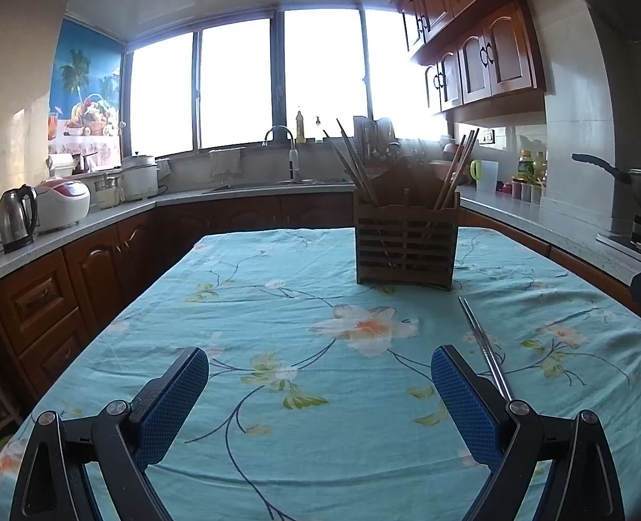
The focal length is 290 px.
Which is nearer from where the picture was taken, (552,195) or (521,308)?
(521,308)

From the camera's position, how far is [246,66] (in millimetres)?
1785

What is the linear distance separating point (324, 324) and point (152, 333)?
0.204m

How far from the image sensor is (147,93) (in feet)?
5.821

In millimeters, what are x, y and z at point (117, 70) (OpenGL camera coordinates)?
(-1670, 1590, -1538)

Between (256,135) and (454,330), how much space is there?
6.714 feet

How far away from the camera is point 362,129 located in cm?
162.5

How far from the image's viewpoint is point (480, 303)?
0.337m

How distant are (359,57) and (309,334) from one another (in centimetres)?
221.2

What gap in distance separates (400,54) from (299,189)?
1454 millimetres

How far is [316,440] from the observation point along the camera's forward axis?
17.0 centimetres

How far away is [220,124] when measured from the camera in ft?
6.314

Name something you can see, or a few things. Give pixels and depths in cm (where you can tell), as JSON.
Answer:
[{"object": "metal chopsticks", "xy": [482, 341], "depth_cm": 26.0}, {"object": "holder", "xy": [405, 250], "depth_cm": 38.7}, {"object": "kettle", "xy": [18, 217]}, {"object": "sink tap", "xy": [294, 163], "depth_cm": 171.9}]

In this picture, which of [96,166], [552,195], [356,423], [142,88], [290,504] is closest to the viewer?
[290,504]

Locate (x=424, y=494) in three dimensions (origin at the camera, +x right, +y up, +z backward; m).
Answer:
(0.063, -0.138, -0.121)

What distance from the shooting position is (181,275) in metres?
0.462

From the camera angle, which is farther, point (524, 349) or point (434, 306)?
point (434, 306)

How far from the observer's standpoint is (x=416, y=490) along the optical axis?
4.90 inches
